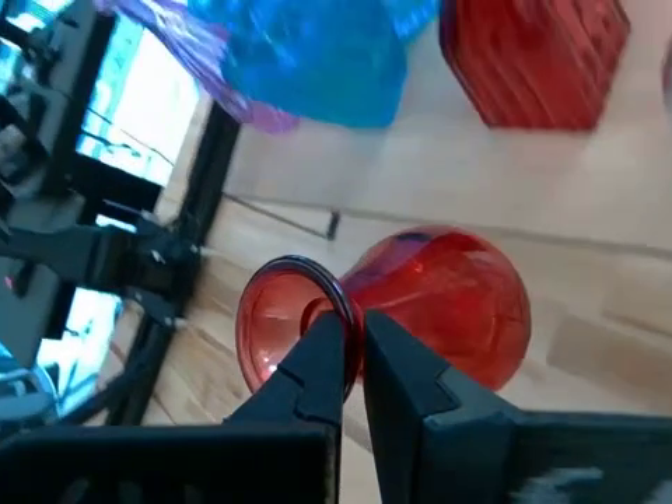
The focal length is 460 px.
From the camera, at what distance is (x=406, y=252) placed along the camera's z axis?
0.150 metres

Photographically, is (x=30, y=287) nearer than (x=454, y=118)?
No

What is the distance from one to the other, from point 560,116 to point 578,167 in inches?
0.94

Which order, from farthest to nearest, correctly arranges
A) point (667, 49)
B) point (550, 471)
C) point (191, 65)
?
point (191, 65), point (667, 49), point (550, 471)

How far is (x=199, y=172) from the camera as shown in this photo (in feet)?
2.229

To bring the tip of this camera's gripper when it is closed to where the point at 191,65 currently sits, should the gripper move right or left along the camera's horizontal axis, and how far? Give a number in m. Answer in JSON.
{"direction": "left", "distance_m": 0.102}

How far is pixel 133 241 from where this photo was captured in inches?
23.72

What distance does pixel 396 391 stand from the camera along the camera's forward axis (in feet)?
0.232

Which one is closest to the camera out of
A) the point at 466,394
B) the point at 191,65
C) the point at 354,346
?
the point at 466,394

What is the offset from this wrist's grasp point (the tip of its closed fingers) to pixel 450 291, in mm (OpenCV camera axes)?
(31, -6, 32)

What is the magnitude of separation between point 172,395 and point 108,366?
0.212 meters

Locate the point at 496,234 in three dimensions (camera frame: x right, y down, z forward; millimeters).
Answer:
(78, -8, 227)

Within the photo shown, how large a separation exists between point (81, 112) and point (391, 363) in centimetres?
100.0

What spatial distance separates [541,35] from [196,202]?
573mm

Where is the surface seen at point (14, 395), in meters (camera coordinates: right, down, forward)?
(-1.212, 0.542, 1.631)

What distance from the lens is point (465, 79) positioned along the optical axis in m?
0.204

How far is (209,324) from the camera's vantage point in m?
0.598

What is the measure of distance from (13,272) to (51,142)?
34.6 centimetres

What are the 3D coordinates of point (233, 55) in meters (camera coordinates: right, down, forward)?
(-0.054, -0.103, 0.235)

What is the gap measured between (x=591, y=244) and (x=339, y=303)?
0.468 ft

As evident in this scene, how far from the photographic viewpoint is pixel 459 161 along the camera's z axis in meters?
0.246

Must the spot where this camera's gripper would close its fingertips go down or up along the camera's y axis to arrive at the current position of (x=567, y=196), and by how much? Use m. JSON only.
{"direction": "up", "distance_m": 0.043}

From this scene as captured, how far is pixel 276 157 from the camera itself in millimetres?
351

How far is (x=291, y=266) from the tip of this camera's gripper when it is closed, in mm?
25

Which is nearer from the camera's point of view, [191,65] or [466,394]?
[466,394]

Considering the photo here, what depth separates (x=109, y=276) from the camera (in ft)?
1.823

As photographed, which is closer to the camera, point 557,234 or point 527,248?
point 557,234
